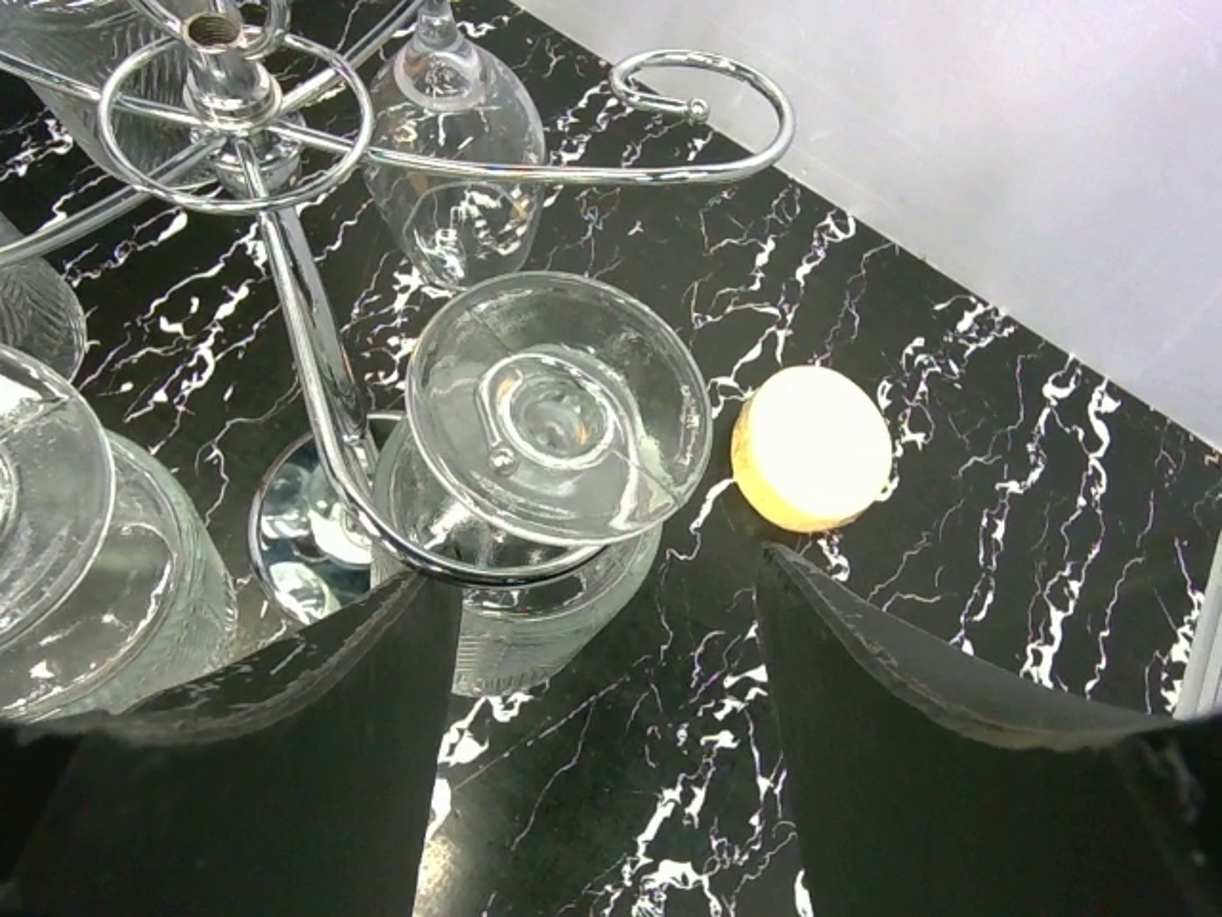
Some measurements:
The breadth of the yellow disc at (812, 449) is about 0.109 metres.
From where the picture was taken, the yellow disc at (812, 449) is about 0.488 metres away.
